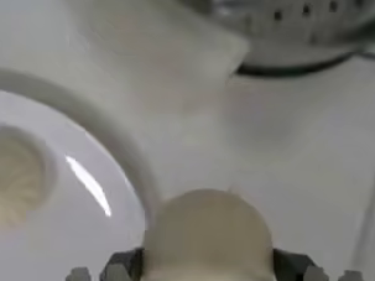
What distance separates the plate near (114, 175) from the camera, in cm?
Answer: Around 39.1 centimeters.
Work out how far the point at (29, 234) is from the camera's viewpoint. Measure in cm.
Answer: Close to 38.1 centimeters.
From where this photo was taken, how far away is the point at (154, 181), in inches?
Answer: 16.7 inches from the camera.
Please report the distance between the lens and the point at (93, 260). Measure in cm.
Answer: Depth: 39.5 centimeters.
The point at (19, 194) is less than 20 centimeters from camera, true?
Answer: no
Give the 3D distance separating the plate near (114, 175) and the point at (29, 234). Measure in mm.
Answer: Somewhere around 98 millimeters.
